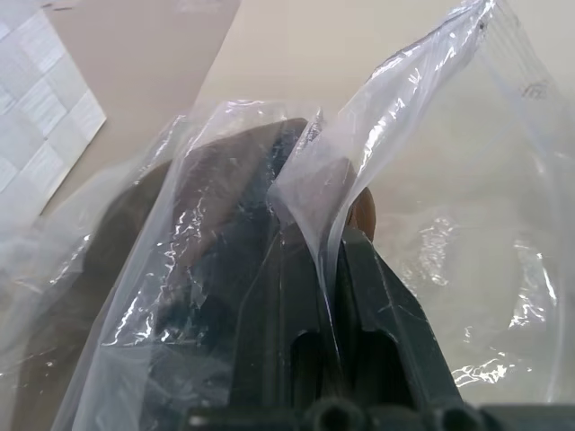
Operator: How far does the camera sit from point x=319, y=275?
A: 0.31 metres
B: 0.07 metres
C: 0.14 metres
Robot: B
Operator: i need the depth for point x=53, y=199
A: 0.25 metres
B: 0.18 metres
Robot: A
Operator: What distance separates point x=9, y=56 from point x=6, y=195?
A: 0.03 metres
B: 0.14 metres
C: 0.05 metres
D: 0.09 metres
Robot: D
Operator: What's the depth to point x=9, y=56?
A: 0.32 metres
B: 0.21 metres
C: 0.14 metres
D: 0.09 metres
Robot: B
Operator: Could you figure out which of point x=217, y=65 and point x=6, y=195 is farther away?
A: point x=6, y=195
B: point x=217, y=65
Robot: B
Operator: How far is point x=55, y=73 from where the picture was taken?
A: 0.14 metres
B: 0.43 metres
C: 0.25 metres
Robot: C
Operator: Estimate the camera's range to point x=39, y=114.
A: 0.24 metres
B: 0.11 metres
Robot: A
